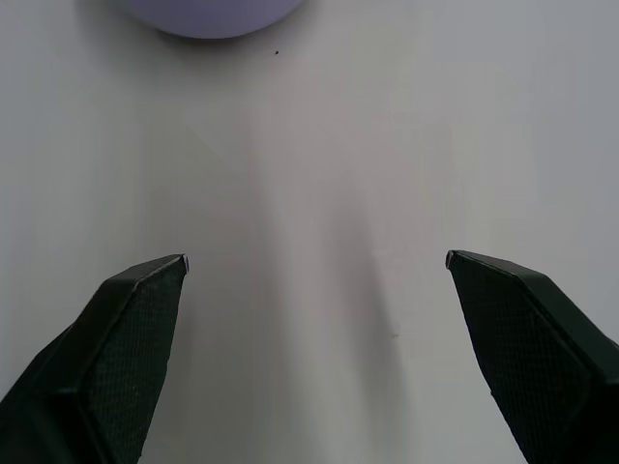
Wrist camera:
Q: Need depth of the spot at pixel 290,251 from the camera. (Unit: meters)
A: 0.153
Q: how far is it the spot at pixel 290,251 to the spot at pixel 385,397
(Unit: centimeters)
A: 6.4
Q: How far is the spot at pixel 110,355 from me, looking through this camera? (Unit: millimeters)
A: 62
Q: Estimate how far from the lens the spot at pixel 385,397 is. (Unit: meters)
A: 0.137
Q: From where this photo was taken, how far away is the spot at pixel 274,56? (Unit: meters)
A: 0.177
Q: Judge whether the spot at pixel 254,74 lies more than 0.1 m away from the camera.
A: yes
